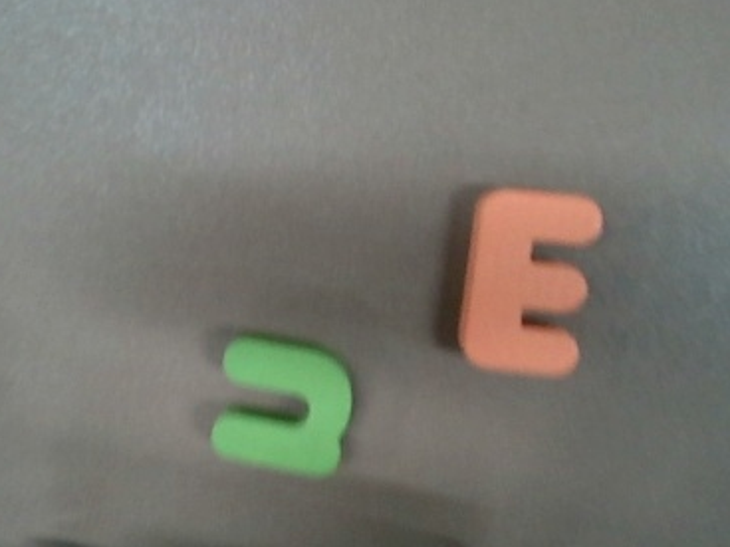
Operator: What is the Euclidean distance between the green U-shaped letter at <324, 411> and point <397, 274>?
Robot: The estimated distance from point <397, 274> to the green U-shaped letter at <324, 411> is 2.8 cm.
Operator: For this image, is the green U-shaped letter at <324, 411> less than 27 cm away from the camera? Return a boolean.
Robot: true
Operator: Less than 20 cm between the lens and point <671, 165>? Return a boolean.
Robot: true
Operator: Taking depth into account, what's the distance between point <46, 504> and point <437, 389>?
Robot: distance from point <46, 504> to point <437, 389> is roughly 8.2 cm
Operator: What's the range from the camera to point <207, 363>?
Robot: Point <207, 363> lies at roughly 14.5 cm from the camera.
Operator: Can you tell how far point <46, 504> is from the camera?
Robot: From the viewpoint of this photo, point <46, 504> is 14.8 cm away.
Operator: What distance separates point <437, 389> from the camera?
Robot: Along the camera's viewing axis, point <437, 389> is 14.6 cm out.
